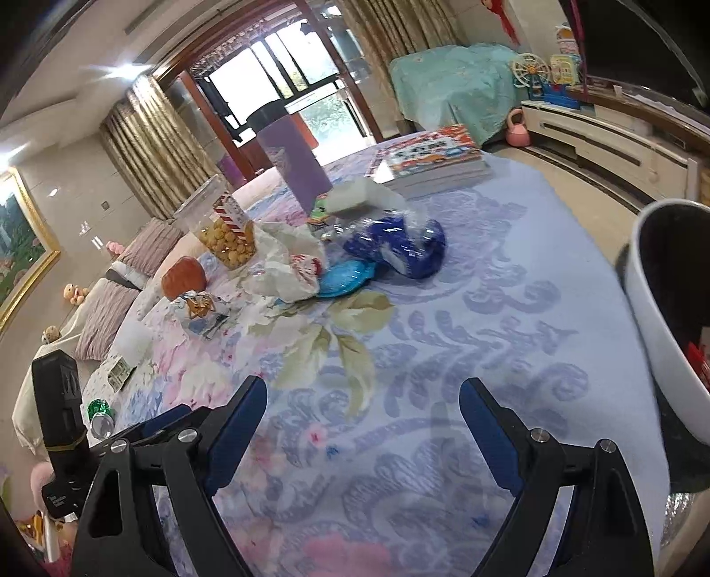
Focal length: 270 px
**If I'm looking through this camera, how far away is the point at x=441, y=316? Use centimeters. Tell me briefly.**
Somewhere near 17.7 cm.

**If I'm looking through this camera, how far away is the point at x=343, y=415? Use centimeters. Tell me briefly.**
Somewhere near 16.1 cm.

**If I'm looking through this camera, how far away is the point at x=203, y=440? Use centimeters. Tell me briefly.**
Somewhere near 6.7 cm.

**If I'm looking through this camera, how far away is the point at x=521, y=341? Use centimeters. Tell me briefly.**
Somewhere near 13.6 cm.

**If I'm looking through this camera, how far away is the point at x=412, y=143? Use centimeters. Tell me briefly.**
Somewhere near 38.9 cm.

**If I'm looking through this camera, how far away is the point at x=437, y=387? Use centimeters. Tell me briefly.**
Somewhere near 14.6 cm.

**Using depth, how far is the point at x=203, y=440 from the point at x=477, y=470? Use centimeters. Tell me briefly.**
Roughly 11.7 cm in a straight line.

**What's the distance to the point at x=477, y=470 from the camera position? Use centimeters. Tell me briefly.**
I'd estimate 10.6 cm.

